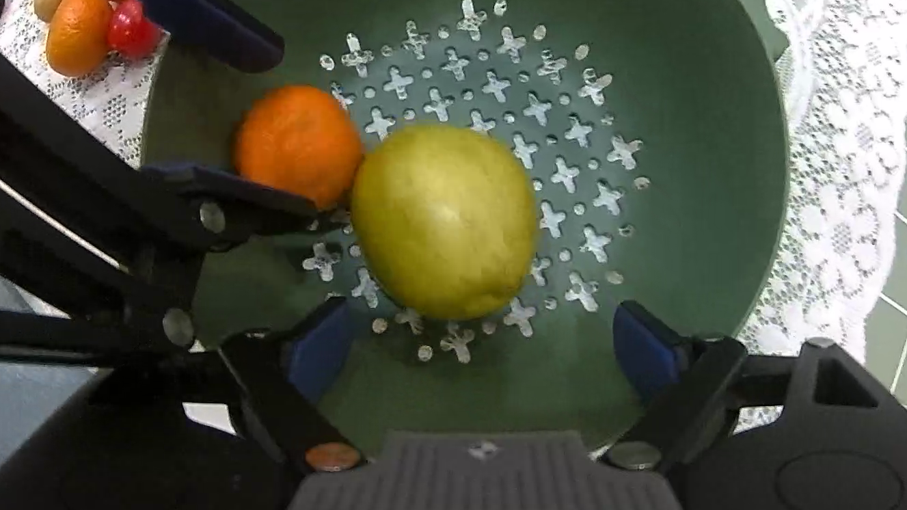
Which sits further from the lens, the red tomato at (133, 34) or the large green-yellow pomelo-like fruit at (444, 216)?

the red tomato

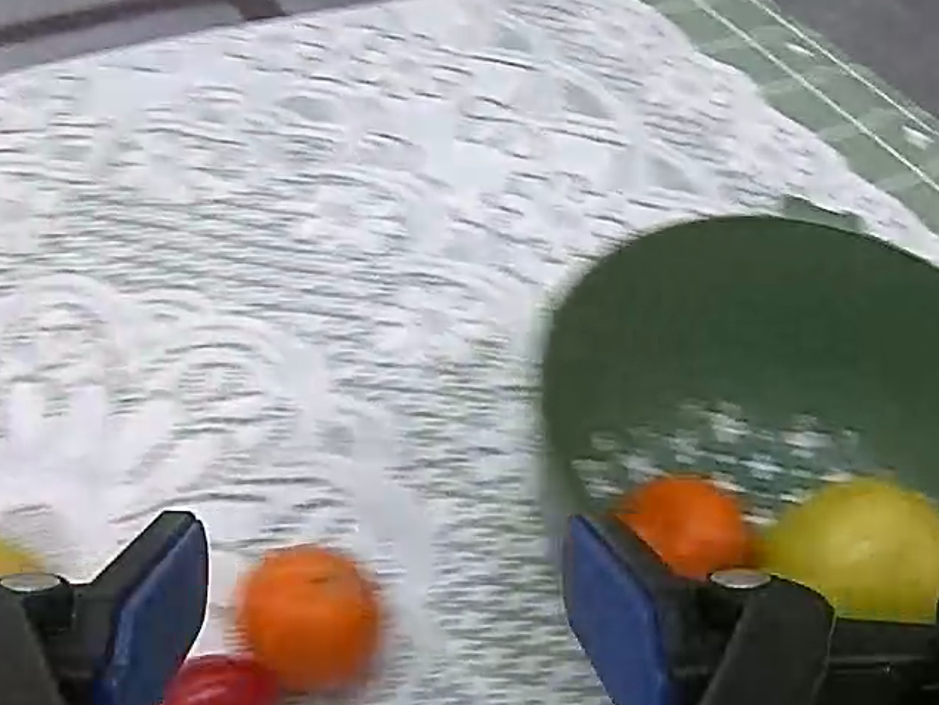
Which sits further from the lens, the green container or the small orange at (307, 609)?

the green container

